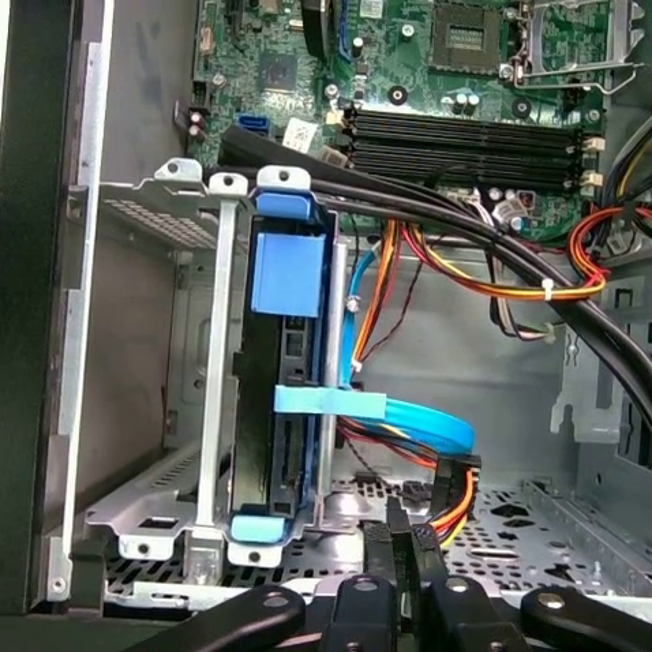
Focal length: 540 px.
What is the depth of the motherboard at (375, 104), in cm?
31.8
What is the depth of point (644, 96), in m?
0.32
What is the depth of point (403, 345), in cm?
33.6
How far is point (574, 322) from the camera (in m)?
0.24
